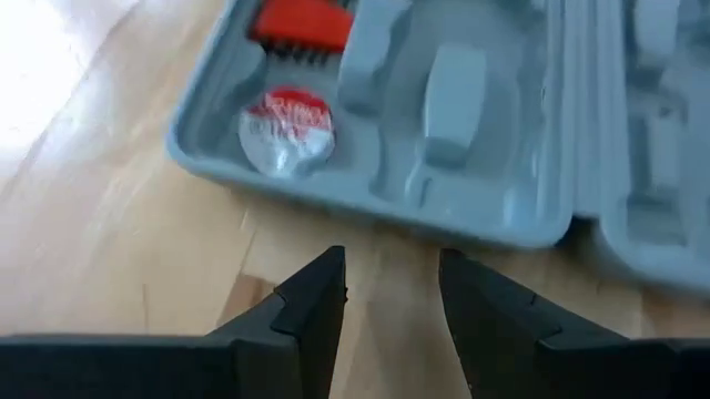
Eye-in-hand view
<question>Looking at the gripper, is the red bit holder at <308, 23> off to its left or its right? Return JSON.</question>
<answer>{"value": "left"}</answer>
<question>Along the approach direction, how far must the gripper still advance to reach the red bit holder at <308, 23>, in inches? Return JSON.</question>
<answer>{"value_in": 2.2}</answer>
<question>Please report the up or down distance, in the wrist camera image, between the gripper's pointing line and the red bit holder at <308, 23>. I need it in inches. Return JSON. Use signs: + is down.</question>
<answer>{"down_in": -2.9}</answer>
